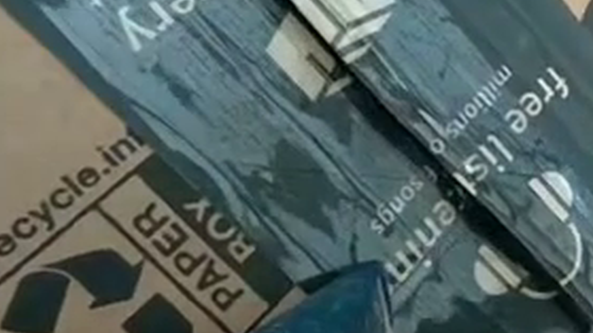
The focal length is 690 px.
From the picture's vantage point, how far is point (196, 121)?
11.1 cm

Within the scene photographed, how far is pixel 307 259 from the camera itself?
0.367 feet

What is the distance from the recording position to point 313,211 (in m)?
0.11

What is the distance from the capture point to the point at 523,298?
4.75 inches

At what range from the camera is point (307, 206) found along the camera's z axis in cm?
11.3

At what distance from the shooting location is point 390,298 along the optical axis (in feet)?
0.38

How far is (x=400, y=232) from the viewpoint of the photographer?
117 millimetres

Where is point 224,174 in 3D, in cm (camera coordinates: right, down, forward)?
(-1.0, 0.1, 11.1)

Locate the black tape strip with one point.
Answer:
(404, 155)

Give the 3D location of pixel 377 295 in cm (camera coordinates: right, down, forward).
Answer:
(1.2, 1.9, 9.9)

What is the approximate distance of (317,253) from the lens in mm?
113
